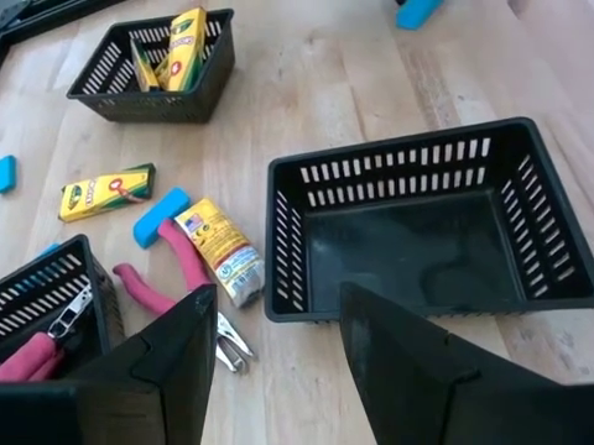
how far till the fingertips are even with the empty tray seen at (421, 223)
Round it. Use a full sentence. The forward offset of the empty tray seen at (421, 223) from the gripper's fingertips along the gripper's axis is 16 centimetres.
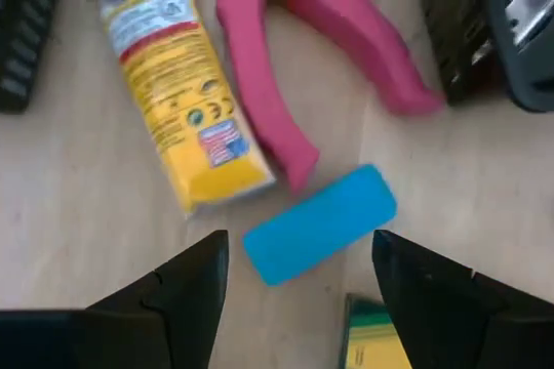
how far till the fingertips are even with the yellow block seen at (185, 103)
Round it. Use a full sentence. The forward offset of the yellow block seen at (185, 103) from the gripper's fingertips along the gripper's axis is 2 centimetres.
